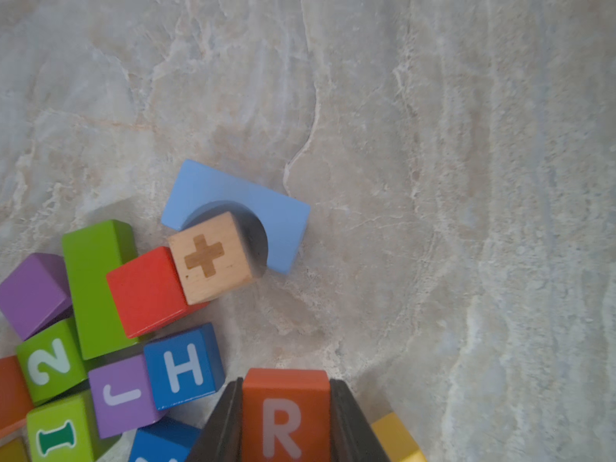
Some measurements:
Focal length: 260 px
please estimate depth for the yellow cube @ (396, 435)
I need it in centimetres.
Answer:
Close to 11.3 centimetres.
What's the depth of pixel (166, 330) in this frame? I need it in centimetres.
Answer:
Looks like 13.0 centimetres.
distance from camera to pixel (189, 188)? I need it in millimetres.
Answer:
Roughly 113 millimetres.
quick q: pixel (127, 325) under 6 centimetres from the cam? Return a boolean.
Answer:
False
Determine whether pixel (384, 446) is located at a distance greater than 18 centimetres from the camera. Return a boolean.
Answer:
False
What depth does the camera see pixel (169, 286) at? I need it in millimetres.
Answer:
That's 106 millimetres.
